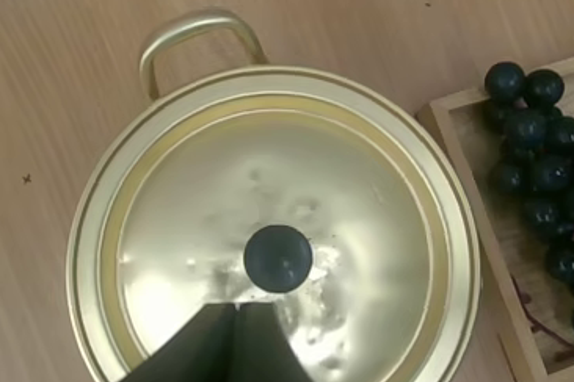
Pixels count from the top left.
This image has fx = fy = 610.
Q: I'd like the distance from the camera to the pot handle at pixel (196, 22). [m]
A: It's roughly 0.25 meters from the lens.
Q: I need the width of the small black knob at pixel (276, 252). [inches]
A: Best guess: 1 inch.
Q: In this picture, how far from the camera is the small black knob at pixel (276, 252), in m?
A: Depth: 0.23 meters.
